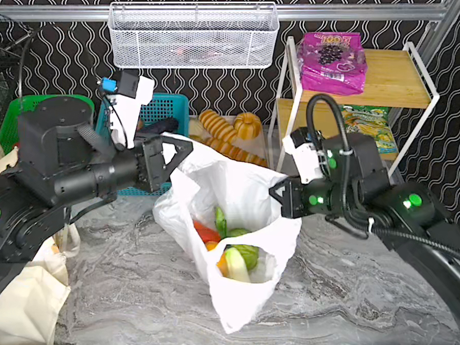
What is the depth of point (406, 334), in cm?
83.7
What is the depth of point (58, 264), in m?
0.719
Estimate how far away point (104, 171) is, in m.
0.442
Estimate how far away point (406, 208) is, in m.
0.471
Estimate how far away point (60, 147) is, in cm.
37.8
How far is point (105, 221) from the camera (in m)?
1.012
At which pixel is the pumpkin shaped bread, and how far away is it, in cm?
(248, 125), 118.0 cm
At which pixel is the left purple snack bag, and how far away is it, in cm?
(335, 64), 81.6 cm
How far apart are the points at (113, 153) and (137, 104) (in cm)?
6.8
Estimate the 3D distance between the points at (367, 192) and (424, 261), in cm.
10.7
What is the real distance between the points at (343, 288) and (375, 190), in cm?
47.1
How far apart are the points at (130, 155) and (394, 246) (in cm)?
35.0
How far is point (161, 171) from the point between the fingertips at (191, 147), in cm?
6.6
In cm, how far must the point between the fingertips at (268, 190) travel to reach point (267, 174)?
7.1
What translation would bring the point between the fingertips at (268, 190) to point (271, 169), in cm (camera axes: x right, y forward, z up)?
-0.9, -6.6, 3.9
